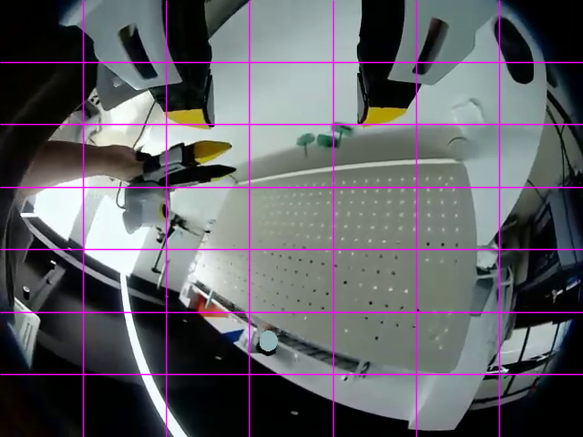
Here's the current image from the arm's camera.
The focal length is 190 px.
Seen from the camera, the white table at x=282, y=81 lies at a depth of 273 mm.
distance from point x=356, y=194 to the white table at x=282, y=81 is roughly 257 mm
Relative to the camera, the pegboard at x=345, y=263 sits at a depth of 316 mm.
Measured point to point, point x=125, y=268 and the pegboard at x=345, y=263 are 5986 mm apart.
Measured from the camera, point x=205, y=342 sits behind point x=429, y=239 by 2636 mm.
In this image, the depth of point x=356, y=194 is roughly 373 mm.
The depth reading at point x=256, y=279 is 415 mm.
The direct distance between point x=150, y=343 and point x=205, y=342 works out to 1145 mm.
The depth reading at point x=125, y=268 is 3839 mm.
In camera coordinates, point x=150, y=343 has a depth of 2040 mm.
